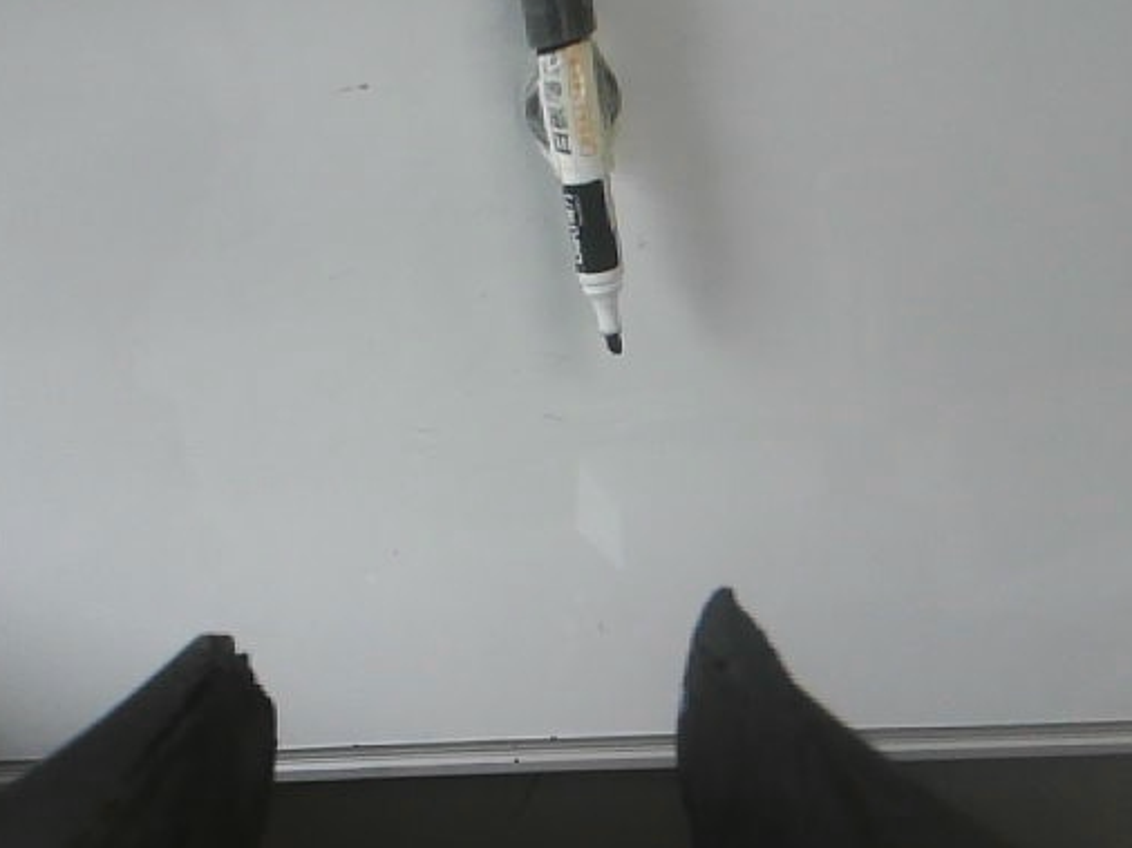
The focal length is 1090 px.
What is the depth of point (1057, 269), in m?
0.373
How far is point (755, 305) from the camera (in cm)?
37.9
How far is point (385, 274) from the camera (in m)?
0.373
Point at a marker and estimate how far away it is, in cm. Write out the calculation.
Position in the image: (585, 148)
Edge pixels: (553, 167), (609, 160)
Span in pixels = sqrt((609 - 553)**2 + (167 - 160)**2) = 56 px
Actual span ~ 1.7 cm
Depth = focal length * actual span / span in pixels = 1090 * 1.7 / 56 = 33.1 cm
